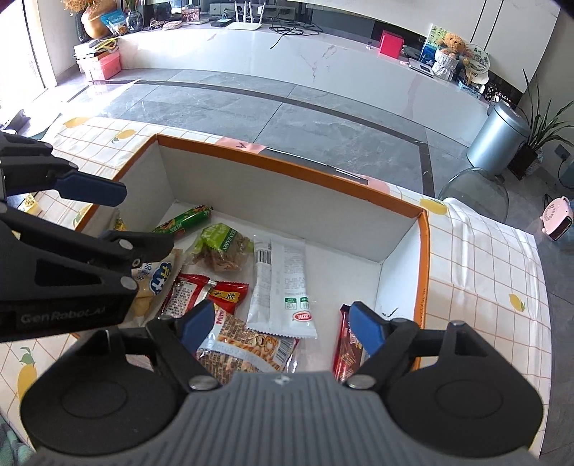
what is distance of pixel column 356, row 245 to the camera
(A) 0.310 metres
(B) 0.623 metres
A
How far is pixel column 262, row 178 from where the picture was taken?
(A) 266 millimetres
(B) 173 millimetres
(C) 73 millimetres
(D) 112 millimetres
A
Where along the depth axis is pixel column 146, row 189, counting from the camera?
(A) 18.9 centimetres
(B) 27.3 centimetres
B
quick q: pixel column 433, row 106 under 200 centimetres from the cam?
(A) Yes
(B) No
A
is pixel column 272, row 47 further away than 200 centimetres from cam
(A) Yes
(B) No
B
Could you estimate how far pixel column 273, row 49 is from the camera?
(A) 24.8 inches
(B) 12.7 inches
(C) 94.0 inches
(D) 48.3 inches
D
